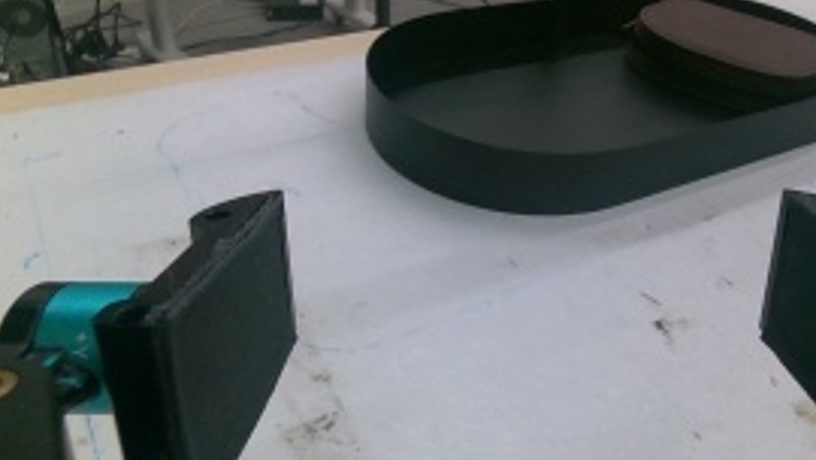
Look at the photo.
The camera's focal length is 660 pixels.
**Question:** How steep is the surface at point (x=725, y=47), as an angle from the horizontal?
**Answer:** 3°

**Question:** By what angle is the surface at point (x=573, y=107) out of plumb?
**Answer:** 89°

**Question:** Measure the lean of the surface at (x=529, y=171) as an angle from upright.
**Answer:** 2°

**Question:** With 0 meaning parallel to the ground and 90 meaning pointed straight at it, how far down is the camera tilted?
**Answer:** 38°

